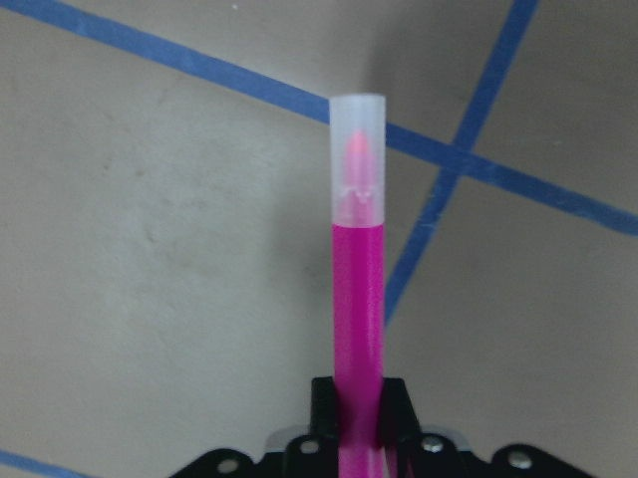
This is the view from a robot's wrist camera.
How far does the camera sit from the pen seen at (356, 290)? Round it. Reply in plain English.

The estimated depth of the pen seen at (356, 290) from the camera is 5 inches.

How far does the camera sit from the spot at (29, 354)? Round it. Reply in plain English.

The estimated depth of the spot at (29, 354) from the camera is 9 inches.

How far does the camera sit from the spot at (201, 284)? Round it. Reply in plain English.

The estimated depth of the spot at (201, 284) from the camera is 9 inches.

How far does the camera sit from the spot at (603, 106)? Round it. Reply in plain English.

The estimated depth of the spot at (603, 106) from the camera is 8 inches.

How far does the camera sit from the spot at (238, 134)? Round it. Reply in plain English.

The estimated depth of the spot at (238, 134) from the camera is 8 inches.

